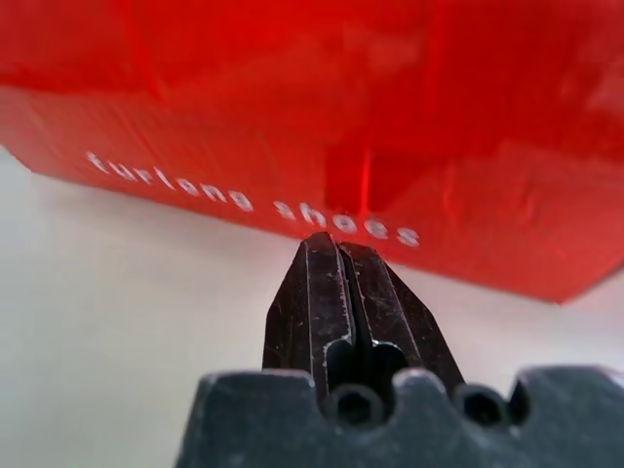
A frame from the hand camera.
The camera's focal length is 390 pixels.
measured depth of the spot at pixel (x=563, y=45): 7.8 cm.
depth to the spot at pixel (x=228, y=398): 4.8 cm.
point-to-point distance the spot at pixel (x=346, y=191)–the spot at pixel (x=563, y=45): 6.2 cm.
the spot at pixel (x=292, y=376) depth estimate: 5.2 cm.
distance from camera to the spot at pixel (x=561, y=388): 4.8 cm.
